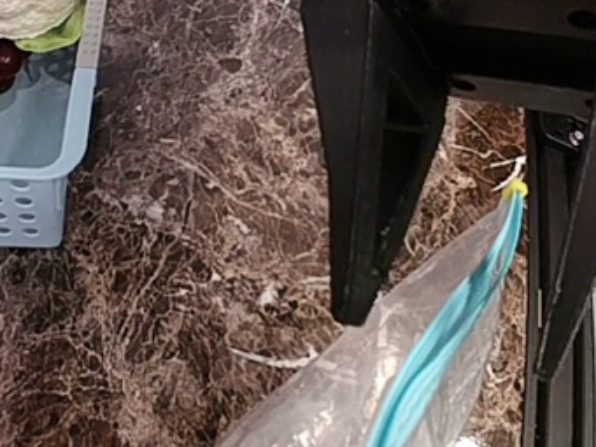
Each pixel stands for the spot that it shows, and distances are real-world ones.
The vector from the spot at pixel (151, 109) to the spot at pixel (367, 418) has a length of 22.9 centimeters.
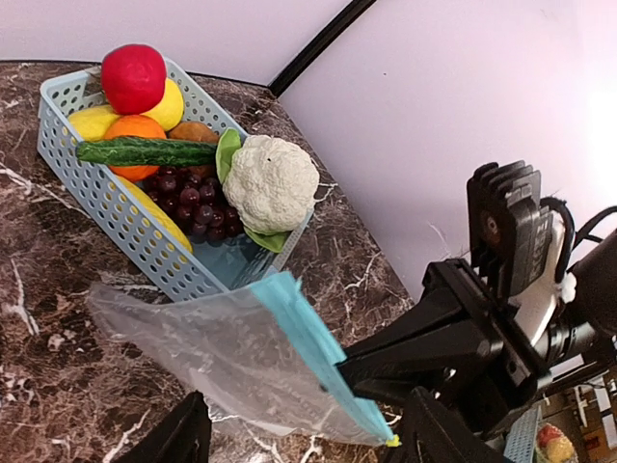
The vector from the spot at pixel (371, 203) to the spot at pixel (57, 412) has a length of 71.1 centimeters.
